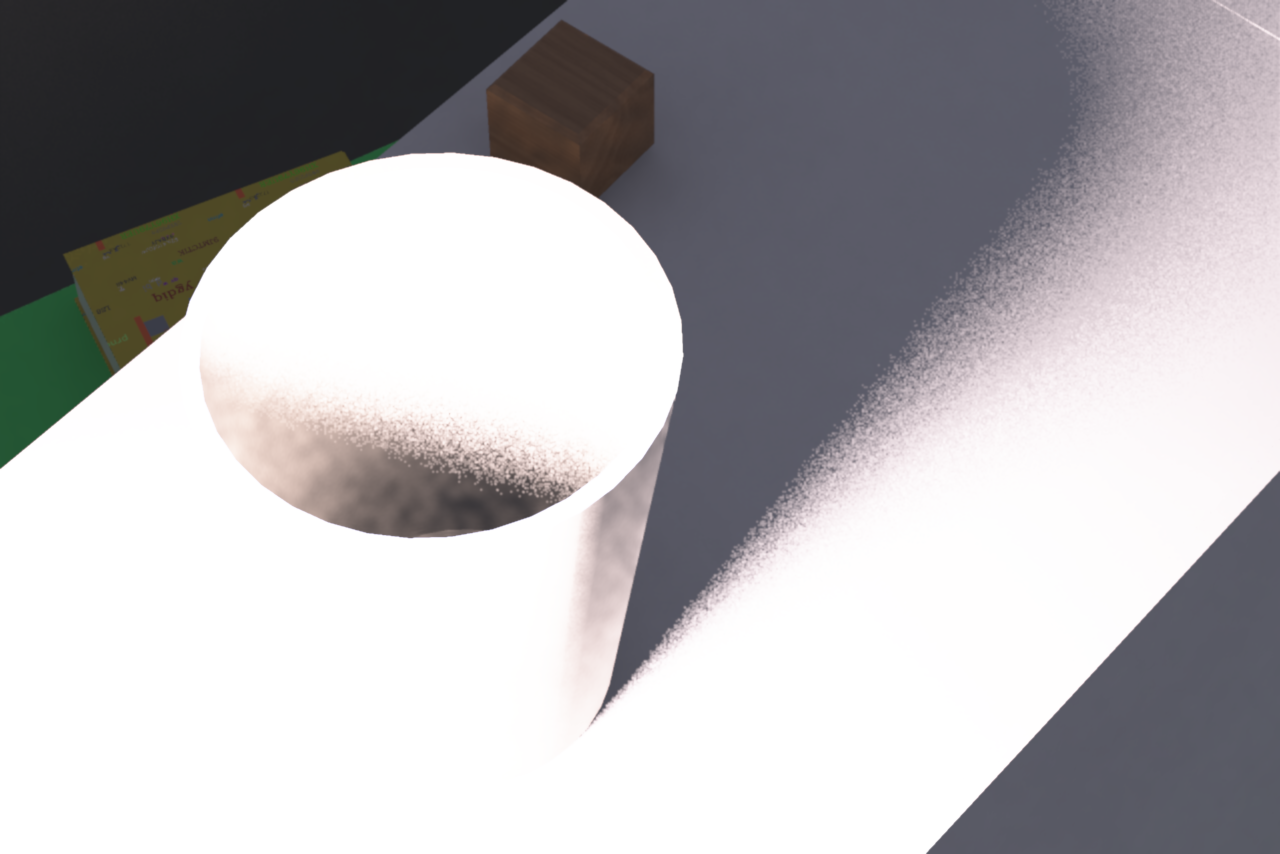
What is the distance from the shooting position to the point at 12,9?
169.4 centimetres

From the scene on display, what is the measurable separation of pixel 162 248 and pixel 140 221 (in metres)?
0.569

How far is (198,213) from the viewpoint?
132.8 centimetres

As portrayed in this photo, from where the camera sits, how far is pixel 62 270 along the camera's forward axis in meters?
1.871

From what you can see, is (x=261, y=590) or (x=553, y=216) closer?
(x=553, y=216)

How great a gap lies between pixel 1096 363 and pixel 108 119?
4.185ft

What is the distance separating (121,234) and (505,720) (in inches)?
32.96

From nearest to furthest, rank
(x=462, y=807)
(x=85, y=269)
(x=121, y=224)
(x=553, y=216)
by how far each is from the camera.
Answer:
(x=553, y=216) < (x=462, y=807) < (x=85, y=269) < (x=121, y=224)

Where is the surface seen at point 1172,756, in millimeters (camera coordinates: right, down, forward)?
(108, 67, 643)

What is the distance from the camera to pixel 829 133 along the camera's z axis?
625 mm

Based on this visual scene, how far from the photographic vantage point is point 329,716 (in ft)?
1.759

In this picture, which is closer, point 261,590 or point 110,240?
point 261,590

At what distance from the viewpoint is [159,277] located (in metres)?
1.309

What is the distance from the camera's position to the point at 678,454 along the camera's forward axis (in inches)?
22.85

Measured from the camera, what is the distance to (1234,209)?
613 mm

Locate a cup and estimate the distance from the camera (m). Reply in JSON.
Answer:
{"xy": [439, 421], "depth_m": 0.545}

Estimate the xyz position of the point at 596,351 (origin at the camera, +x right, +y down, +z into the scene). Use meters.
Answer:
(-0.007, -0.012, 0.516)
